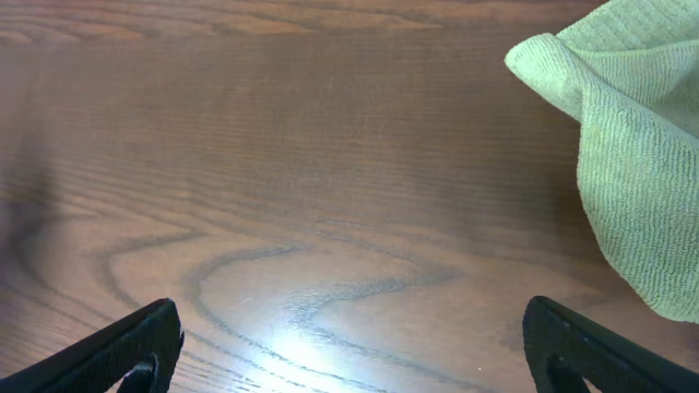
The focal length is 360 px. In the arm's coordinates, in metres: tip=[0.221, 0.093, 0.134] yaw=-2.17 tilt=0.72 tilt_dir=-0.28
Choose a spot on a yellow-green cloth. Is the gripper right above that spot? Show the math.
Yellow-green cloth: at (613, 70)
Spot straight below the gripper: (406, 302)
Error right in the picture ≈ 0.134 m
Error up in the picture ≈ 0.140 m
Picture right, in the arm's axes = (cos(yaw), sin(yaw)) = (cos(-2.17), sin(-2.17)) = (-0.564, -0.826)
Picture up, in the arm's axes = (-sin(yaw), cos(yaw)) = (0.826, -0.564)
Move = error right * picture right + error up * picture up = 0.134 * (-0.564, -0.826) + 0.140 * (0.826, -0.564) = (0.040, -0.190) m
Target = tip + move = (0.221, 0.093) + (0.040, -0.190) = (0.261, -0.097) m
Length of the move = sqrt(0.040^2 + (-0.190)^2) = 0.194 m
Lined up (within 0.02 m)? 0.194 >= 0.02, so no
